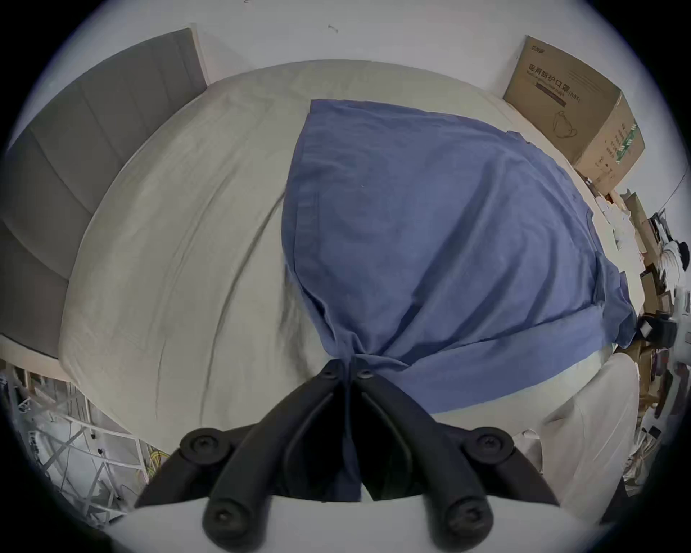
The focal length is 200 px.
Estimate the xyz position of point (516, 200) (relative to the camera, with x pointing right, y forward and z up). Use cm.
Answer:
(23.1, 20.1, 10.4)

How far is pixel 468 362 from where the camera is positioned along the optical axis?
131 mm

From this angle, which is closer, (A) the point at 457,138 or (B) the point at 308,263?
(B) the point at 308,263

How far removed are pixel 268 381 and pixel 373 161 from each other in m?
0.240

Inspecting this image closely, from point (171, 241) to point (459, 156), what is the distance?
381mm

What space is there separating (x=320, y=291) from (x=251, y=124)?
0.319 m

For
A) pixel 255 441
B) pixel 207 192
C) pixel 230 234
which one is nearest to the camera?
pixel 255 441

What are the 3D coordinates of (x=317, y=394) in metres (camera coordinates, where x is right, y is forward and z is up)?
(-0.012, 0.077, -0.049)

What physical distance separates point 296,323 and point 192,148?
1.169 ft

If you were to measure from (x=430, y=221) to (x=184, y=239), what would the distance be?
24.8cm

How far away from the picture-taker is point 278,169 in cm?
20.4

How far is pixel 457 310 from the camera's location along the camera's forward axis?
148 mm

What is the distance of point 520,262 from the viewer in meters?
0.165

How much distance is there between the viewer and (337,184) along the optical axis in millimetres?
193

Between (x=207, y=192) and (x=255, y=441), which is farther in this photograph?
(x=207, y=192)

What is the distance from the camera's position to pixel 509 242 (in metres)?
0.173

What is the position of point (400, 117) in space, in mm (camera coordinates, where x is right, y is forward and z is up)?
(92, 268, 268)

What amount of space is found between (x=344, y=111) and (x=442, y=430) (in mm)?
395

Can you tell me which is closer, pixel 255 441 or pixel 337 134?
pixel 255 441

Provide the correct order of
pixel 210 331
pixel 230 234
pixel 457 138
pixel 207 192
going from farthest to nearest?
pixel 457 138 → pixel 207 192 → pixel 230 234 → pixel 210 331

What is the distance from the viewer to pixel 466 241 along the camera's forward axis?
171mm

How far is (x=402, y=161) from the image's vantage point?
21.3cm

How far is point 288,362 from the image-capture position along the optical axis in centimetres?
13.0
